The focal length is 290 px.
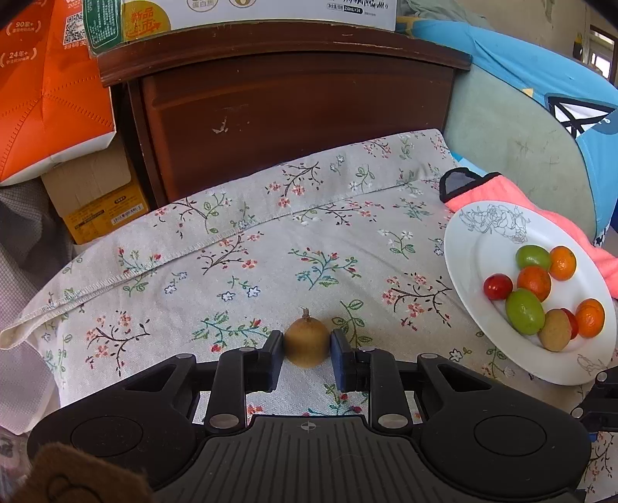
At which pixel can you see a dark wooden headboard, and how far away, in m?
(294, 128), 0.272 m

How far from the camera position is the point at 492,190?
267 millimetres

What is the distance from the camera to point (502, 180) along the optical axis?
276mm

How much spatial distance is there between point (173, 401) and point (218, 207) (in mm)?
192

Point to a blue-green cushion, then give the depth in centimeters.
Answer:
(522, 128), 30.4 centimeters

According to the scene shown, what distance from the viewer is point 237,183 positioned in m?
0.242

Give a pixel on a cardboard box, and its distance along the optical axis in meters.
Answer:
(97,205), 0.311 meters

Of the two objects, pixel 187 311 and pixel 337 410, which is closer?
pixel 337 410

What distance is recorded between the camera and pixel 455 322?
0.586 feet

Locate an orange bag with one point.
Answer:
(50, 97)

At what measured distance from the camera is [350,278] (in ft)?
0.679

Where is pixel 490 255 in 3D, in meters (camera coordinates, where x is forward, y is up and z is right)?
(0.217, 0.010, 0.159)

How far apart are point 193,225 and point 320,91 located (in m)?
0.183

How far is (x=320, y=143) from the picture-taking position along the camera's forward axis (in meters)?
0.301

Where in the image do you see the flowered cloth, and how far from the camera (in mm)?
(240, 263), 219 mm

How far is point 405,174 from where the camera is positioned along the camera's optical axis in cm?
32.1

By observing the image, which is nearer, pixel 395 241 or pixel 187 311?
pixel 187 311

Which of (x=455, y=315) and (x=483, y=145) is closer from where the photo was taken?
(x=455, y=315)

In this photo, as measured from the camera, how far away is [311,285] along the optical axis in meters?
0.201

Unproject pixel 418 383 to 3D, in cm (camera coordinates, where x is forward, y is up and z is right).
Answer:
(8.8, -4.0, 3.7)

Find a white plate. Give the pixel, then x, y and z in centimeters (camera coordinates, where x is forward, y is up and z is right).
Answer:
(483,240), at (22.7, 2.4, 15.7)

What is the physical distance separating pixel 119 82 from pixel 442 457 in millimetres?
265

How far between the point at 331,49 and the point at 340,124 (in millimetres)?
93
